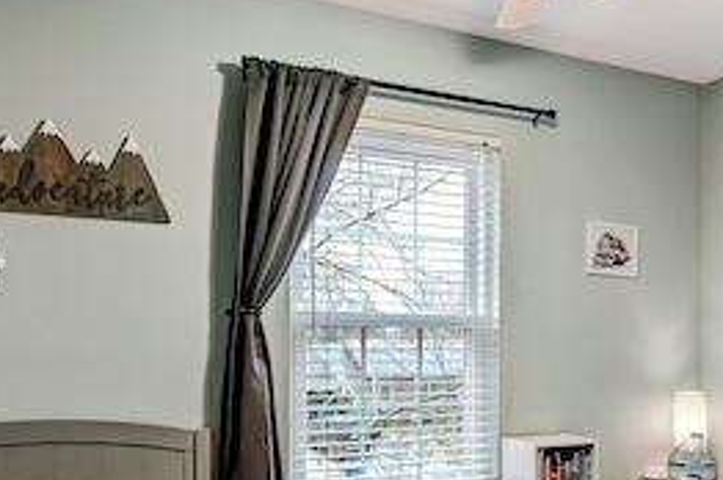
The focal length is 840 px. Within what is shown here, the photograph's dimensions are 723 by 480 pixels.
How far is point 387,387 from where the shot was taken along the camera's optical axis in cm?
347

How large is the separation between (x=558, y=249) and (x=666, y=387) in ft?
3.09

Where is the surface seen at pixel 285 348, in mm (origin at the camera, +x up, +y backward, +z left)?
(-436, -3265, 288)

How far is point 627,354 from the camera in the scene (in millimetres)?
3970

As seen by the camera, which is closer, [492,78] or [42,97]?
[42,97]

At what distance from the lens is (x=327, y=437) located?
3.32m

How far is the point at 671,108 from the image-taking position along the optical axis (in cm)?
429

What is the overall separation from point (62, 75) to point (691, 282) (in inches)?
119

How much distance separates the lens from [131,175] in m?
3.14

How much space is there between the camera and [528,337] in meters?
3.74

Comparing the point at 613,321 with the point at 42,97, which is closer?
the point at 42,97

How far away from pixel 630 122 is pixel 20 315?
2.89m

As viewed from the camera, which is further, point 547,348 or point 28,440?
point 547,348

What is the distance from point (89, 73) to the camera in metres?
3.15

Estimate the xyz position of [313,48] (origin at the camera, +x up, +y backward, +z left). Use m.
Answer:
(0.73, -3.48, 0.18)

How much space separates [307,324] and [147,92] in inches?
40.3

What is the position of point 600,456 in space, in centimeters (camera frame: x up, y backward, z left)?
(-104, -384, -115)

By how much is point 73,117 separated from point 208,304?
2.58ft

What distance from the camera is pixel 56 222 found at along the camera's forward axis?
303cm

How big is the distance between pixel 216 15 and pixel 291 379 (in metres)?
1.40

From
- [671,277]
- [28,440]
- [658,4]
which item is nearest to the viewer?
[28,440]

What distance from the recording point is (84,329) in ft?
9.88

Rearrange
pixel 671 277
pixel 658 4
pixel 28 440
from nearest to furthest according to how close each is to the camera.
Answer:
pixel 28 440 → pixel 658 4 → pixel 671 277
